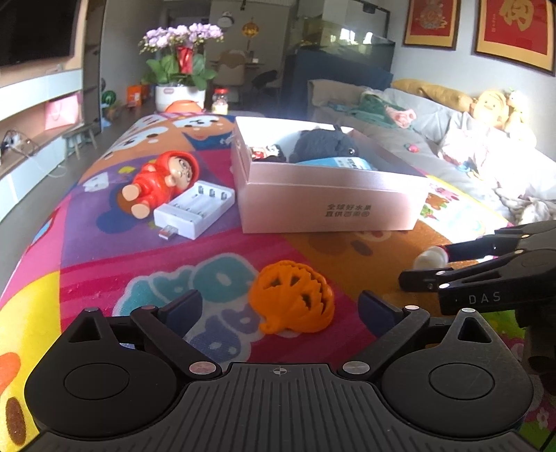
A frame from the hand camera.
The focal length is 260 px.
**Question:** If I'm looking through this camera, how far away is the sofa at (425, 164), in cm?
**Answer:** About 94.4 centimetres from the camera.

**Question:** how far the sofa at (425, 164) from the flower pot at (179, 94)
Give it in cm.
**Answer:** It's about 113.0 centimetres.

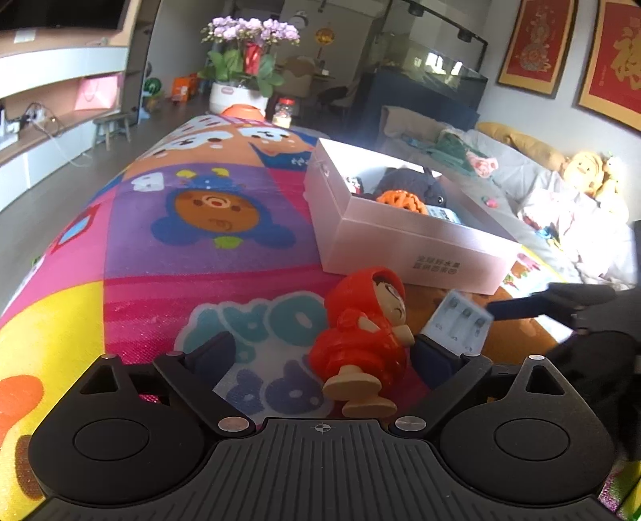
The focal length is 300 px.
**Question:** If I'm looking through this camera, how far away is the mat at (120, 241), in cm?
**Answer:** About 19.0 centimetres from the camera.

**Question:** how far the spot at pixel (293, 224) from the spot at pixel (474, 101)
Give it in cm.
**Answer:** It's about 267.8 centimetres.

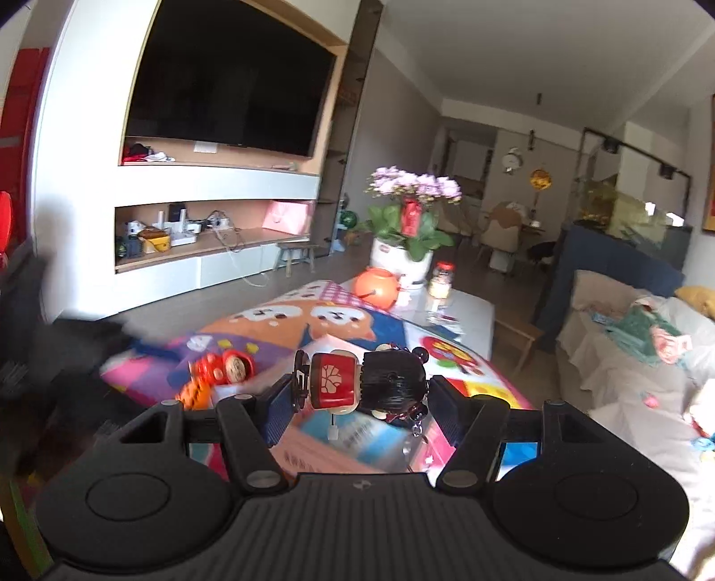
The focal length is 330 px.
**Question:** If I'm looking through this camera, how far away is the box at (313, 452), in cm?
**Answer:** About 28.8 centimetres from the camera.

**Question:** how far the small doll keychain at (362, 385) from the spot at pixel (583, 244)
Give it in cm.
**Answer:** It's about 222.7 centimetres.

